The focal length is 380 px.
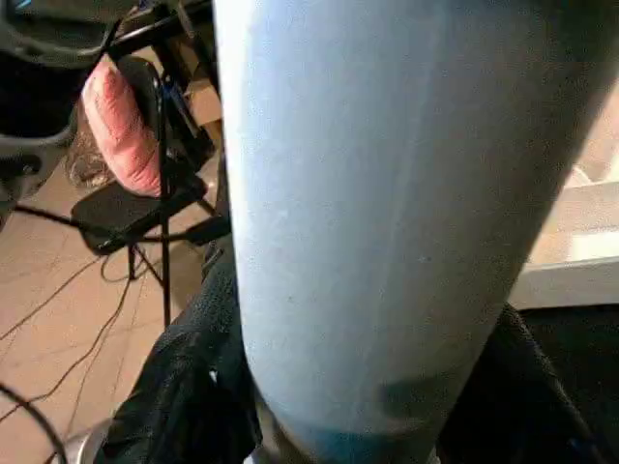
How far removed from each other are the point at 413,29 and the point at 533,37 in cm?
1.1

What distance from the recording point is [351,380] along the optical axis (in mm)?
61

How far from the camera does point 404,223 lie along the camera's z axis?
0.150 feet

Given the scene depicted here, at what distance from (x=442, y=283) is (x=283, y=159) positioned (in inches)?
1.03

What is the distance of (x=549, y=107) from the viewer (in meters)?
0.039

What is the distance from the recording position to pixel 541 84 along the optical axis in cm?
3.7

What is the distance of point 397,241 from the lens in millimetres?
47

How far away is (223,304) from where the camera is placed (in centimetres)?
7.7

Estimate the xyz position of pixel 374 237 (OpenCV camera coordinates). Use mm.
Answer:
(8, 0, 47)

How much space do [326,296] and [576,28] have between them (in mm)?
40

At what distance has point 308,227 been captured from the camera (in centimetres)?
5.0

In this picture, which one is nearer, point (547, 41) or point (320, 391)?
point (547, 41)

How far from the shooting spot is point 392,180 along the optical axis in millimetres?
43

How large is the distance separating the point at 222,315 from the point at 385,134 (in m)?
0.050

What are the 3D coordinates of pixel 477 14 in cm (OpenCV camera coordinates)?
(1.5, -2.0, 3.4)
